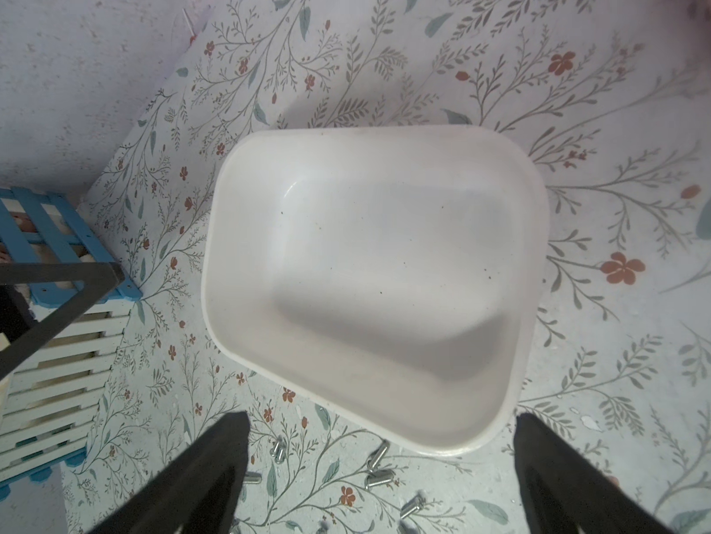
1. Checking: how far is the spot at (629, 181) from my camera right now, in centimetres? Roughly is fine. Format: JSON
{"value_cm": 16}
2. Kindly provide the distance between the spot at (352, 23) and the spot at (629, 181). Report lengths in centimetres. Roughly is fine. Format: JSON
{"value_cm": 25}
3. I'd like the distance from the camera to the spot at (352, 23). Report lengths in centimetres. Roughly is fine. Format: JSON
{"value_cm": 27}
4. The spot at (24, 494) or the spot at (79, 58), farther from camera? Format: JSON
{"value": "spot at (24, 494)"}
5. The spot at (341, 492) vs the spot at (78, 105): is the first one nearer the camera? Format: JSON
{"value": true}
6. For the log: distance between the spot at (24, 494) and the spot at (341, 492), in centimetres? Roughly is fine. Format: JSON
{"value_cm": 66}
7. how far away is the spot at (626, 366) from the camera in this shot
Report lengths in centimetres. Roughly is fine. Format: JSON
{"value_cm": 16}
